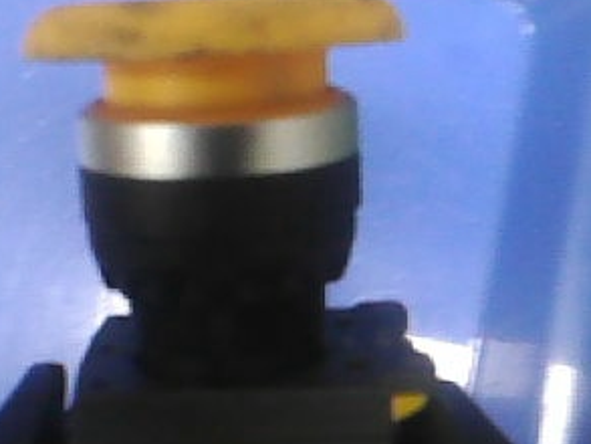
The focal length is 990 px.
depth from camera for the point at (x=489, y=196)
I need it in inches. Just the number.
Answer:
9.9
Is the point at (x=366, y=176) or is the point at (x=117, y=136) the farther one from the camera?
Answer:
point at (x=366, y=176)
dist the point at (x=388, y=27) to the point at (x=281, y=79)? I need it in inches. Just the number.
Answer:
0.5
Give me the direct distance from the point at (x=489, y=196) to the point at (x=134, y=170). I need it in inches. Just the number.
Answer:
6.5
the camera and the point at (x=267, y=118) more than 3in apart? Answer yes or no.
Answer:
yes
